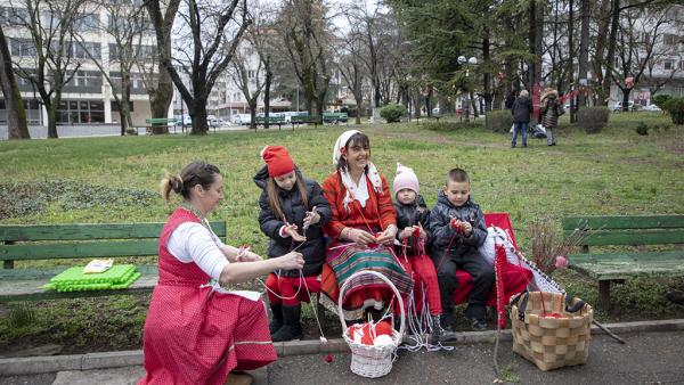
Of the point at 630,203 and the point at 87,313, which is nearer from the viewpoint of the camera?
the point at 87,313

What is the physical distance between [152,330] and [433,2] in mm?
22187

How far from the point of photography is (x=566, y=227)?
5035 millimetres

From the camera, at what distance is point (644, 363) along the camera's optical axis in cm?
390

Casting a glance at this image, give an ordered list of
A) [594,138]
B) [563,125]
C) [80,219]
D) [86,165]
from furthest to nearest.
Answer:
1. [563,125]
2. [594,138]
3. [86,165]
4. [80,219]

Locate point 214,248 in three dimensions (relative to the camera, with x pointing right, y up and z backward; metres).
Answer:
(-0.70, -0.31, -3.08)

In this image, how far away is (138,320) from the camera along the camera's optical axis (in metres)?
4.61

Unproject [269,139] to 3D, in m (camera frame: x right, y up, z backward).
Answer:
(-2.59, 1.89, -19.95)

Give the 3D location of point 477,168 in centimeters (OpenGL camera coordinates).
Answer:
(289, 52, -1195)

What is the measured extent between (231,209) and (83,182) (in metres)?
3.97

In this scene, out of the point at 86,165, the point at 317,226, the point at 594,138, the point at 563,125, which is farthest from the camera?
the point at 563,125

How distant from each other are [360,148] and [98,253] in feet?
7.41

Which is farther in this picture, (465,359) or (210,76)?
(210,76)

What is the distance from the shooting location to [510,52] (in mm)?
20266

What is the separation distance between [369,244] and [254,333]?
1.21m

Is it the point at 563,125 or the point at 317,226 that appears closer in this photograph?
the point at 317,226

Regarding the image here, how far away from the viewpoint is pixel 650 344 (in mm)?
4203

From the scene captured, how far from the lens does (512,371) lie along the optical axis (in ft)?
12.5

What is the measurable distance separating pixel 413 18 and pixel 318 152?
1056cm

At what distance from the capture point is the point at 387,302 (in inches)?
166

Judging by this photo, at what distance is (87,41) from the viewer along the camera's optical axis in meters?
56.5

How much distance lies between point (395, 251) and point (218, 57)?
93.3 feet

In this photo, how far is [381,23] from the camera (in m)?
44.8
